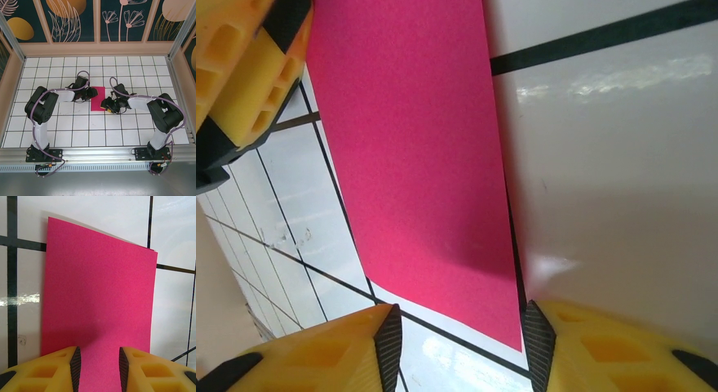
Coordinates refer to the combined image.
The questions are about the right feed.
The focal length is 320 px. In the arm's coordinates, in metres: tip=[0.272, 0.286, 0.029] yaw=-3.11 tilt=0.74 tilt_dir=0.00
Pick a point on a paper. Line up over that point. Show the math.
Paper: at (416, 147)
Going straight down, the gripper lands at: (499, 287)
Gap right in the picture: about -0.034 m
Gap up in the picture: about 0.042 m
Picture right, in the arm's axes = (cos(yaw), sin(yaw)) = (cos(-3.11), sin(-3.11)) = (-1.000, -0.032)
Picture up, in the arm's axes = (-sin(yaw), cos(yaw)) = (0.032, -1.000)
Move = gap right * picture right + gap up * picture up = -0.034 * (-1.000, -0.032) + 0.042 * (0.032, -1.000) = (0.035, -0.041) m
New position = tip + move = (0.272, 0.286) + (0.035, -0.041) = (0.307, 0.245) m
Distance to move = sqrt(0.035^2 + (-0.041)^2) = 0.054 m
Lined up to begin with (within 0.02 m)? 0.054 >= 0.02, so no
